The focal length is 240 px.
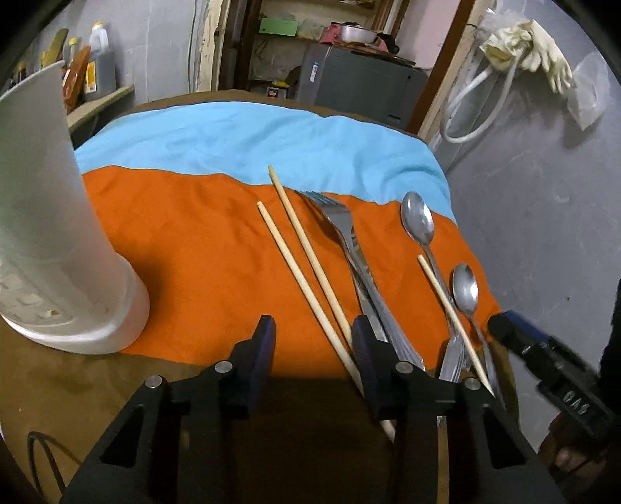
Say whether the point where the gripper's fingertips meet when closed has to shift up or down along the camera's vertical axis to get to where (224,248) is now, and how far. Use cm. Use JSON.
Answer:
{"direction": "up", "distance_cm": 4.3}

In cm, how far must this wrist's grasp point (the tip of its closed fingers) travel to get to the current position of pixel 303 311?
0.8

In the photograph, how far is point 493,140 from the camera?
0.495m

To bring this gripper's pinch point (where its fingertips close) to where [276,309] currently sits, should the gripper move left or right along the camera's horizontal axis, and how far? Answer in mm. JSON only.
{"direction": "left", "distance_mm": 20}

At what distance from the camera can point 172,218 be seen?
14.5 cm

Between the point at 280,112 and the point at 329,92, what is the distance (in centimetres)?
76.5

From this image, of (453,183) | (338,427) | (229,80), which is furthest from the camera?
(229,80)

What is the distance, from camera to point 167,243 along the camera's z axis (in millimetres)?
134

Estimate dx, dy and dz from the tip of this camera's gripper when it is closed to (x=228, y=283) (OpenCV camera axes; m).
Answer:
(-0.047, -0.022, 0.000)

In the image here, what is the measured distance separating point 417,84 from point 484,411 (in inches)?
47.70

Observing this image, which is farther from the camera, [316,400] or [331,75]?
[331,75]

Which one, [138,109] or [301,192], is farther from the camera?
[138,109]

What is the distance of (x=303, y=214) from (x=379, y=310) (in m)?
0.091

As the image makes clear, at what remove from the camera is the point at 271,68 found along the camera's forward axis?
130.6cm

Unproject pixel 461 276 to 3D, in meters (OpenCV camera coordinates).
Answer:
(0.126, 0.012, 0.173)

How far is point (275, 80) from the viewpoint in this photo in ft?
4.534

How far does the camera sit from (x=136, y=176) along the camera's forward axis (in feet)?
0.506

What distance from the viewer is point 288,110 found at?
0.259 meters

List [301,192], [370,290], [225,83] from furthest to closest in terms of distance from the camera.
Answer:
[225,83]
[301,192]
[370,290]

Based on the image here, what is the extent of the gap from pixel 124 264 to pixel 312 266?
0.112 m

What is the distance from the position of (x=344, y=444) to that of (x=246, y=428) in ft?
0.155

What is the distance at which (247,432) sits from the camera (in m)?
0.085

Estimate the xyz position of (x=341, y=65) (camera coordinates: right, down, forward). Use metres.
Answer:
(0.118, -0.781, 0.706)

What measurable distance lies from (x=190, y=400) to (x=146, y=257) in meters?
0.102

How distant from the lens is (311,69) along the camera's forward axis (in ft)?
2.706

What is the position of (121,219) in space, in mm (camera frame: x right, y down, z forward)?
(-140, -31, 132)

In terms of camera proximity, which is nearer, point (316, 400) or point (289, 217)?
point (316, 400)
